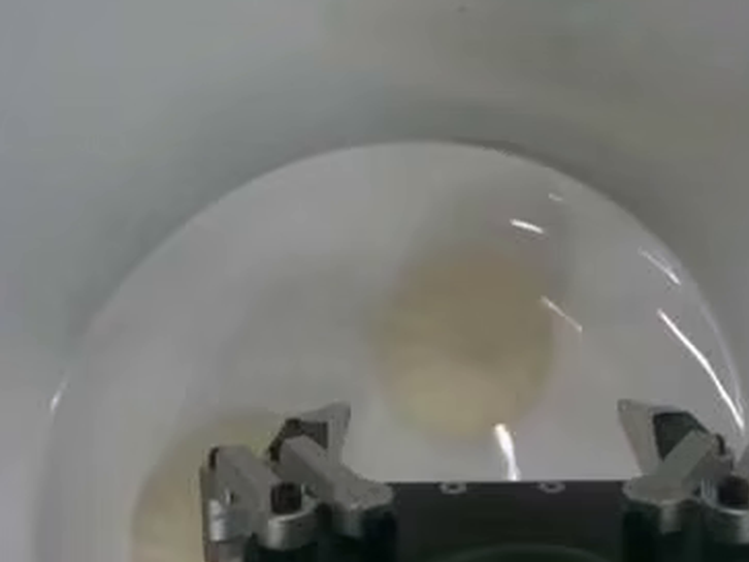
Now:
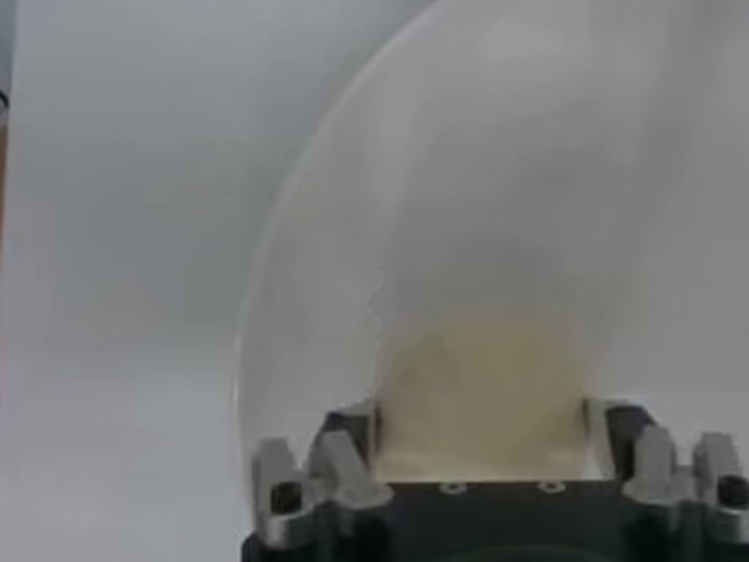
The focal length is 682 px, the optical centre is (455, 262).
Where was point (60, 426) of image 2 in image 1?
out of view
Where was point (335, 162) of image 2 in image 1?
[138, 304]
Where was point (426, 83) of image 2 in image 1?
[216, 249]
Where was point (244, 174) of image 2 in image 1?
[67, 305]
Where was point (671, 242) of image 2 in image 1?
[408, 380]
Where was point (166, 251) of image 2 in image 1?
out of view
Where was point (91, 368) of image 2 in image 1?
out of view
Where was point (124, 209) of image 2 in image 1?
out of view
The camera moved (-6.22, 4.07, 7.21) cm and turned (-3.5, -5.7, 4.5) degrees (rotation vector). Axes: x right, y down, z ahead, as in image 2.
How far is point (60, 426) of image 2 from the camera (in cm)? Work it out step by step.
In image 1: out of view, so can't triangulate
Estimated depth: about 22.7 cm
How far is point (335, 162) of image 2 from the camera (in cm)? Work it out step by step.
In image 1: (138, 304)
Lens distortion: small
Without the rotation = (138, 304) rotated by (3.5, 5.7, -4.5) degrees = (220, 283)
Parallax in y = 283 - 162 = 121 px
Pixels from centre = 283 - 262 = 21 px
Depth = (focal length * move down - pixels from centre * move ahead) / parallax = (682 * 4.07 - 21 * 7.21) / 121 = (2775.74 - 151.41) / 121 = 2624.33 / 121 = 21.7 cm
